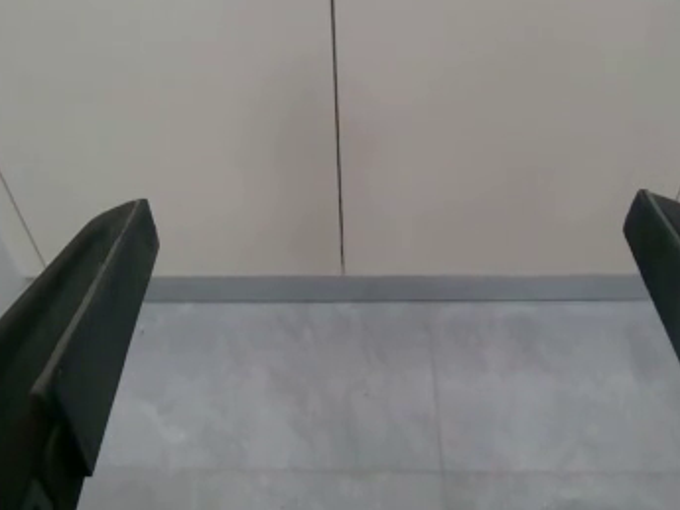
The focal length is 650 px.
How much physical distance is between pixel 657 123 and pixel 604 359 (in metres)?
0.383

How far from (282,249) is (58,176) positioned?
0.991 feet

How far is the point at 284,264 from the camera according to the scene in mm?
922

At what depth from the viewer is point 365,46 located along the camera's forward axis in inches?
26.43

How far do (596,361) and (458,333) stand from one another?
0.208 m

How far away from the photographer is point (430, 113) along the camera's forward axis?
0.731 metres

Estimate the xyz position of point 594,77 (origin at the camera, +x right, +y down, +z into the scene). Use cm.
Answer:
(27.9, -19.5, 69.4)

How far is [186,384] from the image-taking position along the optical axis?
3.145 feet

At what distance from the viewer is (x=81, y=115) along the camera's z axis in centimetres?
73.3

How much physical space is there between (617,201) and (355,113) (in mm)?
367

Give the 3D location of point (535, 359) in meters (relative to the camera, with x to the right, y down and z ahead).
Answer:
(0.295, 0.157, 0.965)

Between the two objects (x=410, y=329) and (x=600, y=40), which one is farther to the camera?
(x=410, y=329)

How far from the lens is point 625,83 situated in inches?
27.56

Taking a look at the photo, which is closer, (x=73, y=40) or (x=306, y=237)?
(x=73, y=40)

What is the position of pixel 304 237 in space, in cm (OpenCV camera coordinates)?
(-4.8, -2.5, 88.1)

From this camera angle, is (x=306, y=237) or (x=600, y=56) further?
(x=306, y=237)

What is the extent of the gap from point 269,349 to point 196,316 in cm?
14.1

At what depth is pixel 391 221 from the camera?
85.9 centimetres

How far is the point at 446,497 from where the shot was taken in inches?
32.43

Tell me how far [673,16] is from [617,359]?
1.693ft

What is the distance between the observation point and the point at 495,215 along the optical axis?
84.9cm
